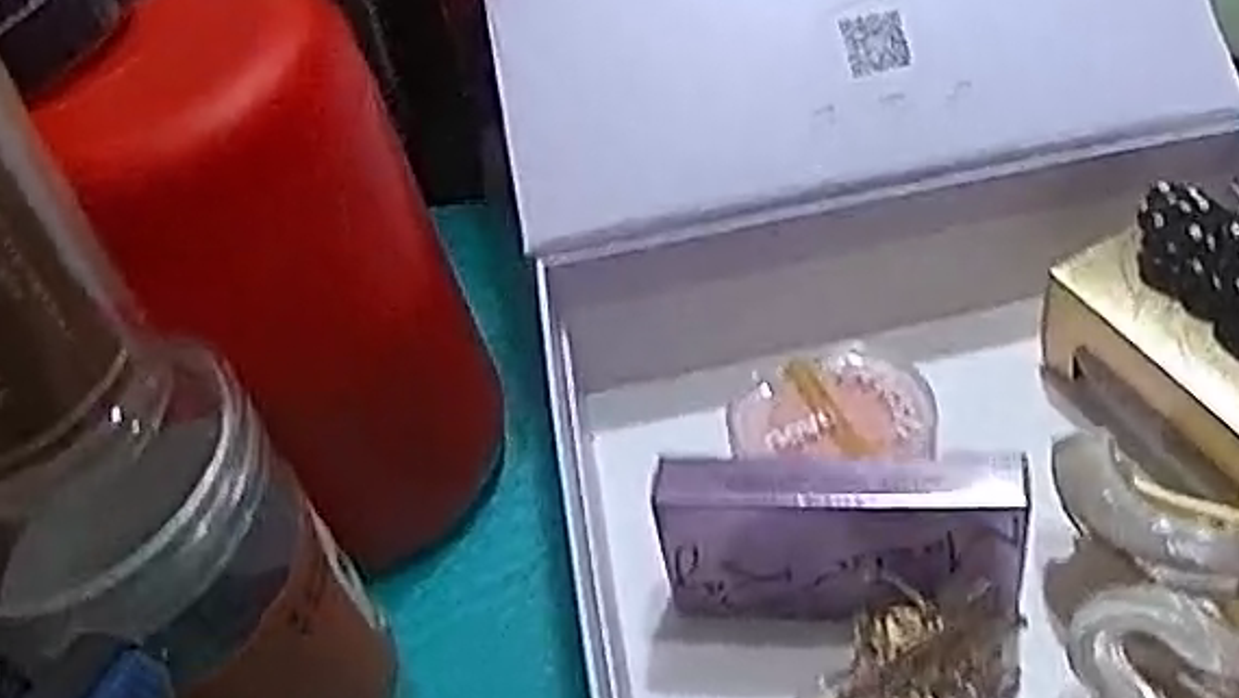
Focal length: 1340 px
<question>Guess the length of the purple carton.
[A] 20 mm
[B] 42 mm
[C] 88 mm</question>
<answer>C</answer>
